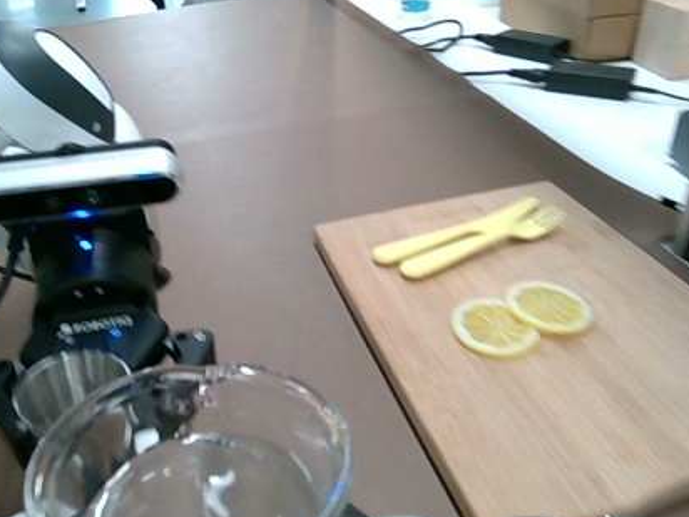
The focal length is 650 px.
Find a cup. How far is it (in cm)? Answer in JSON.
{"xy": [184, 492], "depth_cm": 14.0}
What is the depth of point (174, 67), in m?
1.091
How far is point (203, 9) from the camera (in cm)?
144.3
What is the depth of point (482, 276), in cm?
49.9
